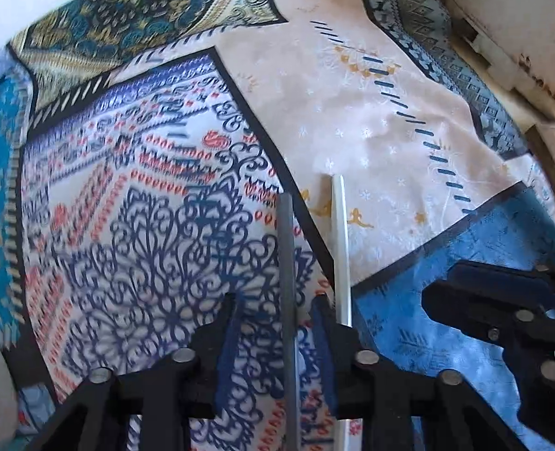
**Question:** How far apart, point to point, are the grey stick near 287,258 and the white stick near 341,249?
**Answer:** Roughly 2.7 centimeters in a straight line.

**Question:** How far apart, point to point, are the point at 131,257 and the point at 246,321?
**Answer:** Roughly 6.7 centimeters in a straight line.

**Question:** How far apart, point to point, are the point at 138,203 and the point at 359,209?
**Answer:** Roughly 11.8 centimeters in a straight line.

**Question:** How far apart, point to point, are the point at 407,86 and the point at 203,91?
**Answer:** Roughly 14.7 centimeters in a straight line.

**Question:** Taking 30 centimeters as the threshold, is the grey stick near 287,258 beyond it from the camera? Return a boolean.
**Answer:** False

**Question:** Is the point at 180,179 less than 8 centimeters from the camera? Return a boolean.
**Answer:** False

